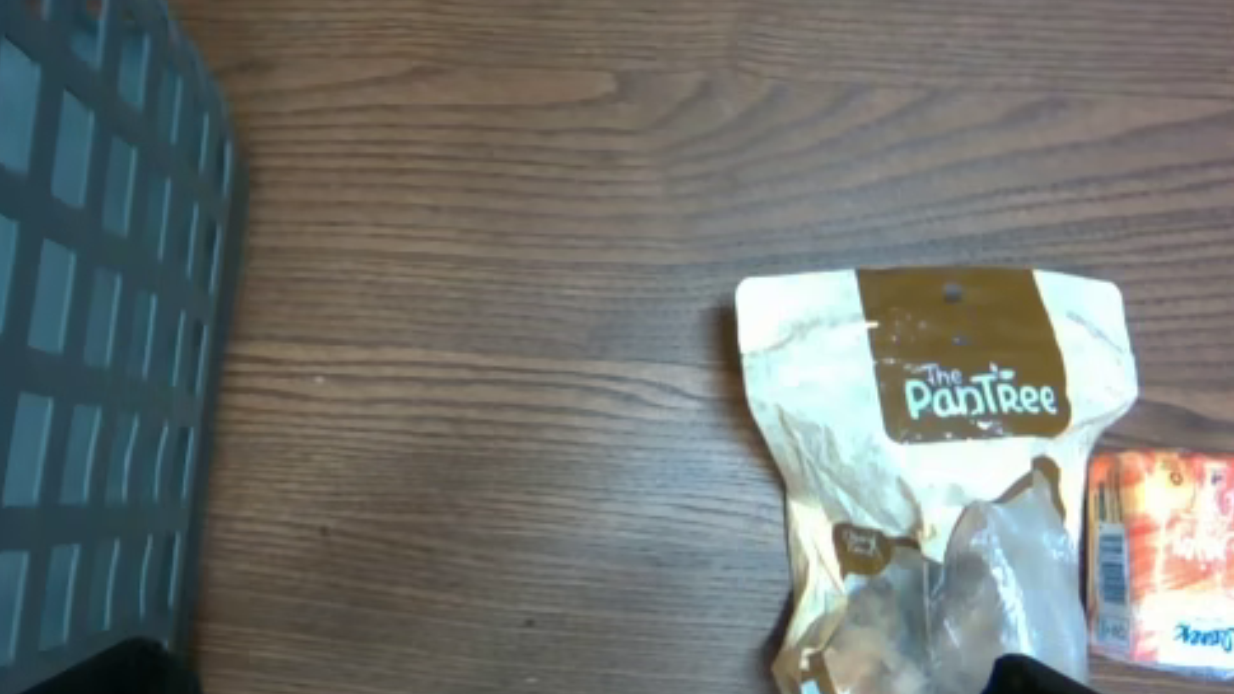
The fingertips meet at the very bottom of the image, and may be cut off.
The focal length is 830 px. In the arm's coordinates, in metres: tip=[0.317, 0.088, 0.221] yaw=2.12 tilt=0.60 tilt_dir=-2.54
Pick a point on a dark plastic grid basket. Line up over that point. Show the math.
Dark plastic grid basket: at (6, 176)
Spot straight below the gripper: (592, 569)
Error right in the image ≈ -0.126 m
Error up in the image ≈ 0.090 m
Image right, in the arm's axes = (cos(yaw), sin(yaw)) = (cos(2.12), sin(2.12)) = (-0.522, 0.853)
Image up, in the arm's axes = (-sin(yaw), cos(yaw)) = (-0.853, -0.522)
Move = error right · image right + error up · image up = -0.126 · (-0.522, 0.853) + 0.090 · (-0.853, -0.522) = (-0.011, -0.154) m
Target = tip + move = (0.317, 0.088) + (-0.011, -0.154) = (0.306, -0.066) m
Length of the move = √((-0.011)² + (-0.154)²) = 0.154 m
Already lined up (within 0.02 m)? 0.154 ≥ 0.02, so no
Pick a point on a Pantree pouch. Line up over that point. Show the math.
Pantree pouch: at (940, 380)
Spot straight below the gripper: (592, 569)
Error right in the image ≈ 0.118 m
Error up in the image ≈ 0.068 m
Image right, in the arm's axes = (cos(yaw), sin(yaw)) = (cos(2.12), sin(2.12)) = (-0.522, 0.853)
Image up, in the arm's axes = (-sin(yaw), cos(yaw)) = (-0.853, -0.522)
Move = error right · image right + error up · image up = 0.118 · (-0.522, 0.853) + 0.068 · (-0.853, -0.522) = (-0.120, 0.065) m
Target = tip + move = (0.317, 0.088) + (-0.120, 0.065) = (0.197, 0.153) m
Length of the move = √((-0.120)² + 0.065²) = 0.136 m
Already lined up (within 0.02 m)? 0.136 ≥ 0.02, so no
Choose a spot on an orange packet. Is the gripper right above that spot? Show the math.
Orange packet: at (1176, 545)
Spot straight below the gripper: (592, 569)
Error right in the image ≈ 0.207 m
Error up in the image ≈ 0.013 m
Image right, in the arm's axes = (cos(yaw), sin(yaw)) = (cos(2.12), sin(2.12)) = (-0.522, 0.853)
Image up, in the arm's axes = (-sin(yaw), cos(yaw)) = (-0.853, -0.522)
Move = error right · image right + error up · image up = 0.207 · (-0.522, 0.853) + 0.013 · (-0.853, -0.522) = (-0.119, 0.170) m
Target = tip + move = (0.317, 0.088) + (-0.119, 0.170) = (0.198, 0.258) m
Length of the move = √((-0.119)² + 0.170²) = 0.208 m
Lined up (within 0.02 m)? 0.208 ≥ 0.02, so no
